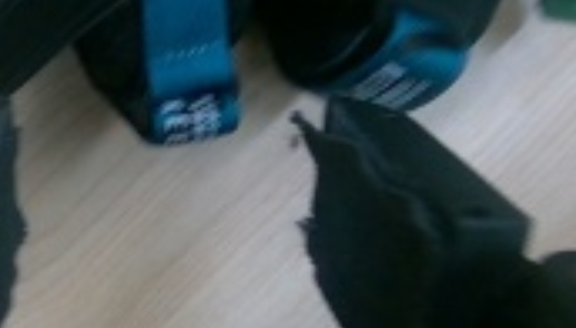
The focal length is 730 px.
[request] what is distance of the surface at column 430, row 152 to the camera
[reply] about 9.9 centimeters
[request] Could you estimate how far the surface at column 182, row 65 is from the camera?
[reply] about 15.6 centimeters
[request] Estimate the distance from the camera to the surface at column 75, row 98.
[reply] about 19.8 centimeters
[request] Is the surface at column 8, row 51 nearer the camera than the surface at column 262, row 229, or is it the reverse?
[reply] the surface at column 8, row 51
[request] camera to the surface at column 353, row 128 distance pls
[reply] about 10.5 centimeters
